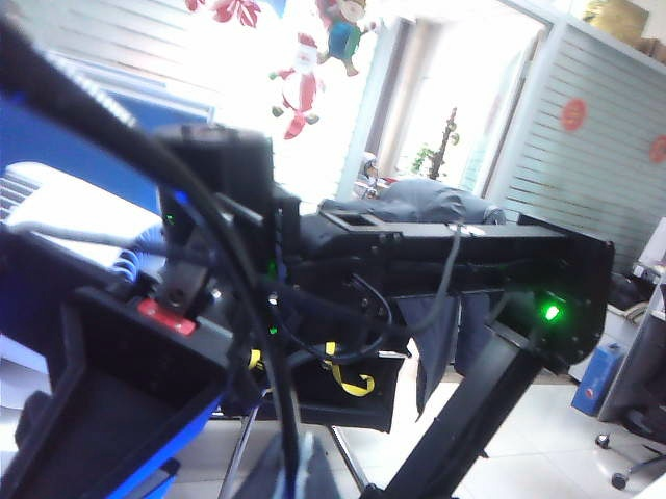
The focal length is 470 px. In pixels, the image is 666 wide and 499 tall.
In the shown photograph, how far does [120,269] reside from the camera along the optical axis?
1.446 ft

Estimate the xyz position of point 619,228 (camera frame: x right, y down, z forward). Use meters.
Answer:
(1.523, -0.124, 2.605)

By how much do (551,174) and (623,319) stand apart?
91.7 cm

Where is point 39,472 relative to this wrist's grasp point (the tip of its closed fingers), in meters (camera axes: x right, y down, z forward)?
(-0.077, 0.025, 0.039)

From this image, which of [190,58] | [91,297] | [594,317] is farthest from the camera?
[190,58]

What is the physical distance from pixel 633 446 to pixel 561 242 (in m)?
2.56

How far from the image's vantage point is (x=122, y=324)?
161 millimetres

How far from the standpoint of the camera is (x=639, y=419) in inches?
97.72

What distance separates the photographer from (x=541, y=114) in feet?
7.13

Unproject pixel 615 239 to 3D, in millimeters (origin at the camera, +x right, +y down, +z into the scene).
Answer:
(1510, -62, 2621)

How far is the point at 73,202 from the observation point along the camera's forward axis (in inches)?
17.17

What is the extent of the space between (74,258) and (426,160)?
10.369 ft

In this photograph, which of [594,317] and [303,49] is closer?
[594,317]

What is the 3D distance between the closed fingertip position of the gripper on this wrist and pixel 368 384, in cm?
124.4

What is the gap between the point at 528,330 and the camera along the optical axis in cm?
40.6

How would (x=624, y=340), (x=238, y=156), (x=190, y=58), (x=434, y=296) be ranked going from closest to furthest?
(x=238, y=156) → (x=434, y=296) → (x=190, y=58) → (x=624, y=340)

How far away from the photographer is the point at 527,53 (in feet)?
7.10

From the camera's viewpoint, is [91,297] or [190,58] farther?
[190,58]

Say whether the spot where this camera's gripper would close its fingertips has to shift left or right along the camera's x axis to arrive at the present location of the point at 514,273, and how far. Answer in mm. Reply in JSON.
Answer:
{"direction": "right", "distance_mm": 134}

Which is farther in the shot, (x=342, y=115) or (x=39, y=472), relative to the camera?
(x=342, y=115)

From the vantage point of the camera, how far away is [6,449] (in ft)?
1.47

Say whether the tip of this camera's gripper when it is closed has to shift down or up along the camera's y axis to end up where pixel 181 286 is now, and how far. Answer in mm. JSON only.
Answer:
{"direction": "up", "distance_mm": 25}

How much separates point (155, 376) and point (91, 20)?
5.491 ft

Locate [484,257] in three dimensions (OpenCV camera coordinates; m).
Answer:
(0.098, 0.004, 0.325)

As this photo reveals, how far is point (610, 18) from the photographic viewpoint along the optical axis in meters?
2.06

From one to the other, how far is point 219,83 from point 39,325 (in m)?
1.63

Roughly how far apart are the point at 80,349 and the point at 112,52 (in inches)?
65.15
